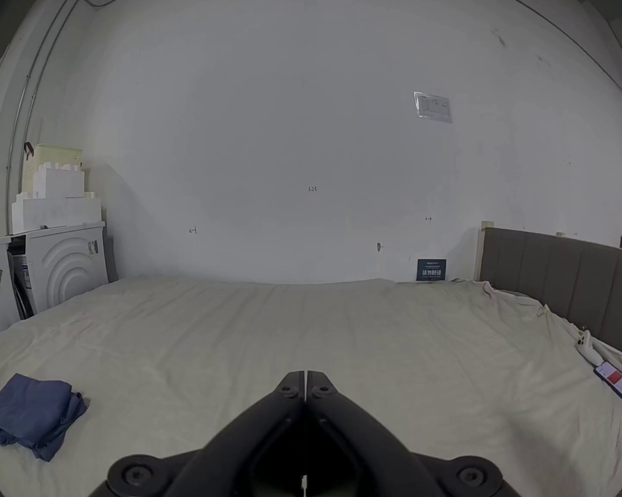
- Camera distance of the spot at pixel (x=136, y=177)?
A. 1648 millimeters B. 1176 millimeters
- B.
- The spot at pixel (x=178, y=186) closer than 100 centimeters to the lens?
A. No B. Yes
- A.
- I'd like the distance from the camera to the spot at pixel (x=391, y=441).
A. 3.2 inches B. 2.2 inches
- B.
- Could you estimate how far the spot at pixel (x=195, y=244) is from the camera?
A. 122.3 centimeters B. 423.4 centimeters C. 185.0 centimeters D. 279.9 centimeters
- A.
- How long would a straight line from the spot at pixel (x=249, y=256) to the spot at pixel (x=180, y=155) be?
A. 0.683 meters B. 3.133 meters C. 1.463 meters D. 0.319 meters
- A.
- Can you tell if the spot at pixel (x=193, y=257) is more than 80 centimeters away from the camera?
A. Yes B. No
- A.
